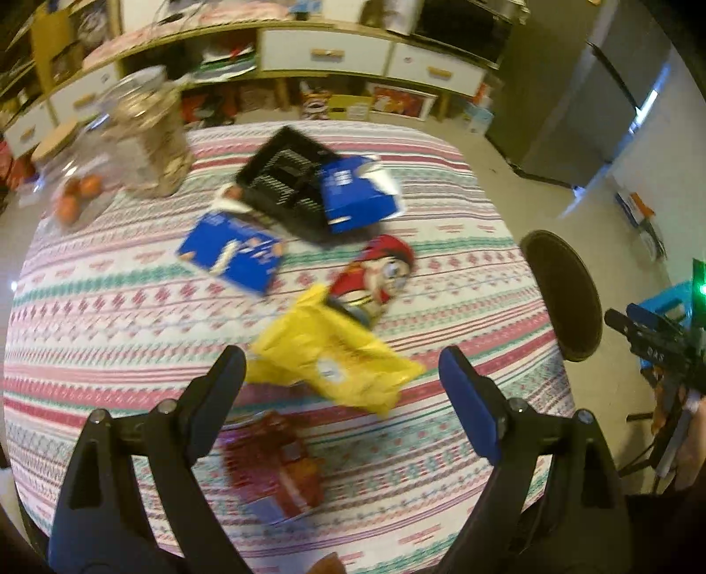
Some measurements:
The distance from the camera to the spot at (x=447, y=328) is 247 mm.
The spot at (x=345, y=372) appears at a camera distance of 200 mm.
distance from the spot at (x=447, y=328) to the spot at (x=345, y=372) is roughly 113 mm
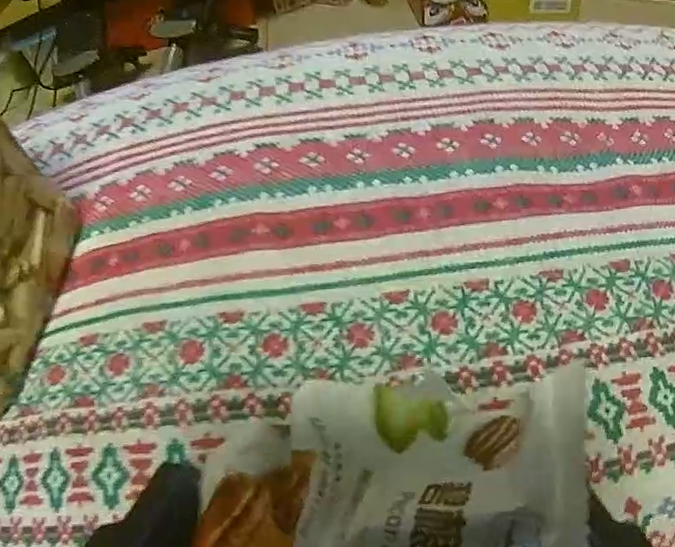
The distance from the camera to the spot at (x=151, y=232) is 158 mm.
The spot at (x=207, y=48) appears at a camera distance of 747 mm.
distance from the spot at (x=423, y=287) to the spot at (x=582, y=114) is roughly 94 mm
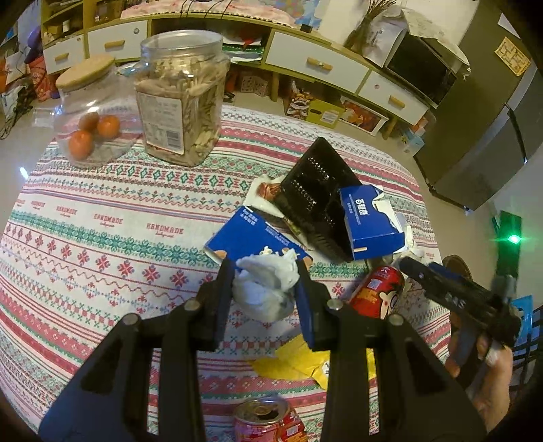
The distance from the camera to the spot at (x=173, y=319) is 64 mm.
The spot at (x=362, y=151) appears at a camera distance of 355 mm.
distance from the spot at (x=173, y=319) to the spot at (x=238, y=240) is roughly 118 mm
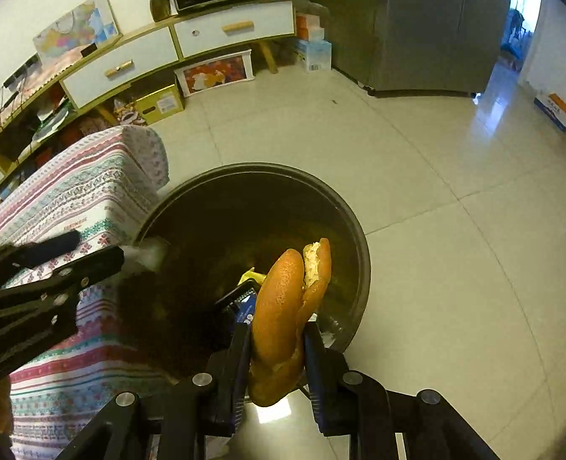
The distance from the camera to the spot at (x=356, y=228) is 245 mm.
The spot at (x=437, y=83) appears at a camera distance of 877 mm.
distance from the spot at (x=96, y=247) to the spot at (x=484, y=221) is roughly 841 mm
